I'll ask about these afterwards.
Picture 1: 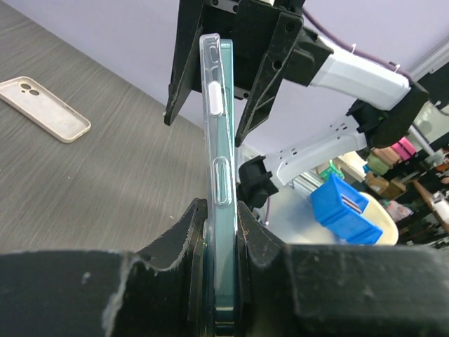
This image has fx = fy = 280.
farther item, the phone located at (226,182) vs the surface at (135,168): The surface at (135,168).
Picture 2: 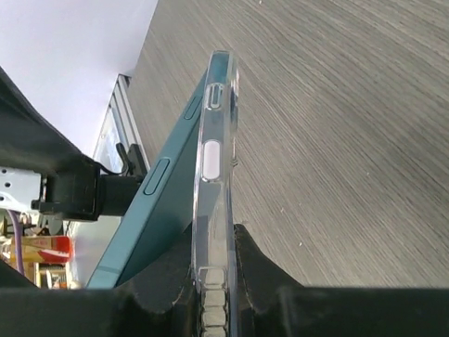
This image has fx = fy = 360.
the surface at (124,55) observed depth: 73.4 cm.
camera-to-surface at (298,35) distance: 31.1 cm.
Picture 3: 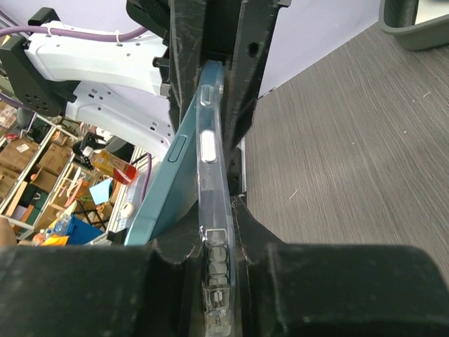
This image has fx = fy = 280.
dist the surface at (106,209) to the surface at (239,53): 286.5 cm.
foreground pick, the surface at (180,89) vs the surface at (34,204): The surface at (180,89).
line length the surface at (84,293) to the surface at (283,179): 48.4 cm.
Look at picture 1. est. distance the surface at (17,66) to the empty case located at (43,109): 11.7 cm.
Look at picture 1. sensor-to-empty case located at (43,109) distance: 50.3 cm.
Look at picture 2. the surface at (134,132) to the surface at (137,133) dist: 1.0 cm.
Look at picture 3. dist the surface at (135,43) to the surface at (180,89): 20.0 cm.
